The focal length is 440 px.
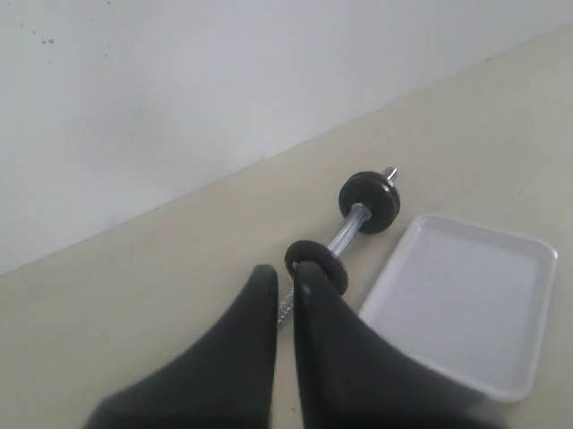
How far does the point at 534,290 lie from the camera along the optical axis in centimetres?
56.2

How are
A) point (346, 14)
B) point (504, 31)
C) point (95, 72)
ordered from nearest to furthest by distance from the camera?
point (95, 72) → point (346, 14) → point (504, 31)

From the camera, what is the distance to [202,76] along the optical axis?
0.732 meters

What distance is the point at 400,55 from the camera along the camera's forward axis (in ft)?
3.206

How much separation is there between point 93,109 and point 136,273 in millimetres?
253

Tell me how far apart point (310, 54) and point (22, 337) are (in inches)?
25.65

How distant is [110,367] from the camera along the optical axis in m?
0.541

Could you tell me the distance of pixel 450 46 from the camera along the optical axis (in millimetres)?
1058

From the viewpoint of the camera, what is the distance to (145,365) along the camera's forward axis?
1.770ft

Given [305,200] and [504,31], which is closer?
[305,200]

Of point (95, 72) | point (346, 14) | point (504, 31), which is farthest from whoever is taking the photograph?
point (504, 31)

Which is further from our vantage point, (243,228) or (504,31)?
(504,31)

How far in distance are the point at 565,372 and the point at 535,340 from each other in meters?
0.044

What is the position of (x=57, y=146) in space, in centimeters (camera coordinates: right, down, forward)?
(-33.3, -7.1, 65.2)

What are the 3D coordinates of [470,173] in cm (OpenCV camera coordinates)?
(32.6, -3.7, 77.9)

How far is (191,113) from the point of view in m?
0.752

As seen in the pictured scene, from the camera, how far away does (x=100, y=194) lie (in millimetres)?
726

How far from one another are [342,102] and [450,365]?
0.603 metres

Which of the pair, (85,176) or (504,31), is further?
(504,31)

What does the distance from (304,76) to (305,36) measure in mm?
76

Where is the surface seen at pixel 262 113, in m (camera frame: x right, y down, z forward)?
(-0.042, -0.156, 0.839)

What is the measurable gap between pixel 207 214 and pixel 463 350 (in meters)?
0.456

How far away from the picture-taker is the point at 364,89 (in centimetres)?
97.0
